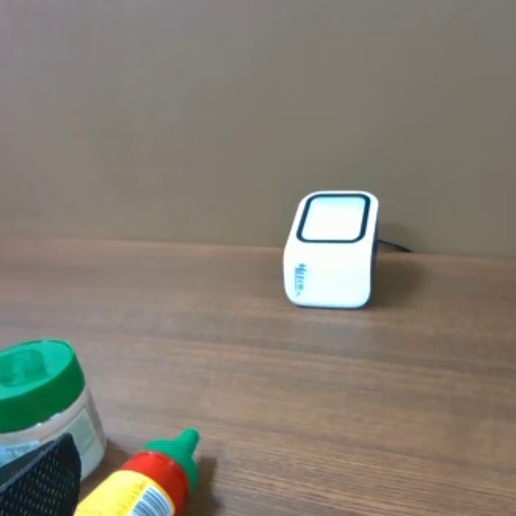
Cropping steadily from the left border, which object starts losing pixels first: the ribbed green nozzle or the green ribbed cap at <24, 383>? the green ribbed cap
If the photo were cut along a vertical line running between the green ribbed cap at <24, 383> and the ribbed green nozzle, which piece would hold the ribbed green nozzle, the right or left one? right
